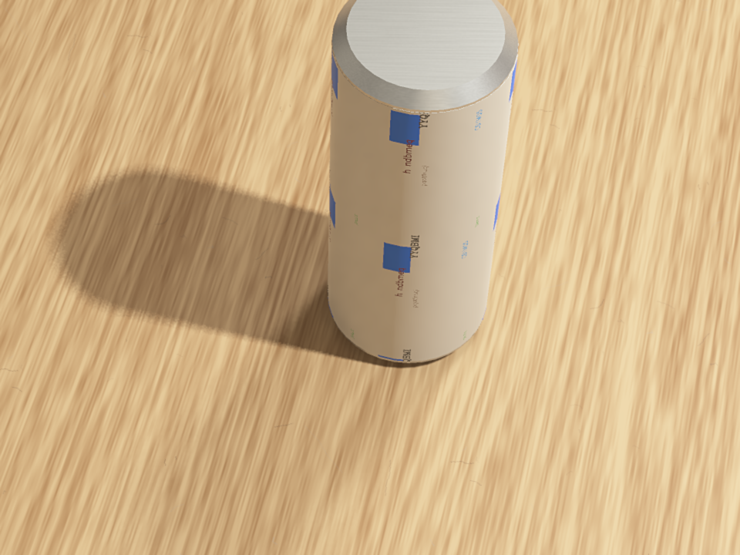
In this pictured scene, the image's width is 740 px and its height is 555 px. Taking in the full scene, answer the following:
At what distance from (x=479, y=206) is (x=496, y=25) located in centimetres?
6.0

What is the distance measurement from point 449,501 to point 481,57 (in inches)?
5.88

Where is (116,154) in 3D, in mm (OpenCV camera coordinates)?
(-90, -43, 720)

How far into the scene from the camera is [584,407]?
0.663 metres

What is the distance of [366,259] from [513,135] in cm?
12.3

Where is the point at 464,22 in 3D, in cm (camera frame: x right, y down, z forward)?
(2.7, -7.2, 57.9)

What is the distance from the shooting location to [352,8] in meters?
0.581

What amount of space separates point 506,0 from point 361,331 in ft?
0.563

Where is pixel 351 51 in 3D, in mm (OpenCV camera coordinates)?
(-5, -63, 572)

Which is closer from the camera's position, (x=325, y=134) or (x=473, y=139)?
(x=473, y=139)

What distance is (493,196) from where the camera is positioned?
24.29 inches

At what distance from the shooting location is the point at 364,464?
648 mm

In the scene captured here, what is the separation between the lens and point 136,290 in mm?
686

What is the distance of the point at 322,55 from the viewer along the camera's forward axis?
75.0 cm

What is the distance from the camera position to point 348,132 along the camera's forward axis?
0.589m

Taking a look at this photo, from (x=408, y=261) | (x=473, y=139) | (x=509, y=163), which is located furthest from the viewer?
(x=509, y=163)

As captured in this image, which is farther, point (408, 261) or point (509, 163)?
point (509, 163)

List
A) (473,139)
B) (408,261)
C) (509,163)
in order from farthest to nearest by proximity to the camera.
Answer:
(509,163)
(408,261)
(473,139)

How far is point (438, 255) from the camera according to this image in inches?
24.43

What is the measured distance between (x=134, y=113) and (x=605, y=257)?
0.176 metres

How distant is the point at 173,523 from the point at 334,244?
100 mm

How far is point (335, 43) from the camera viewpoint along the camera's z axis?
1.894ft
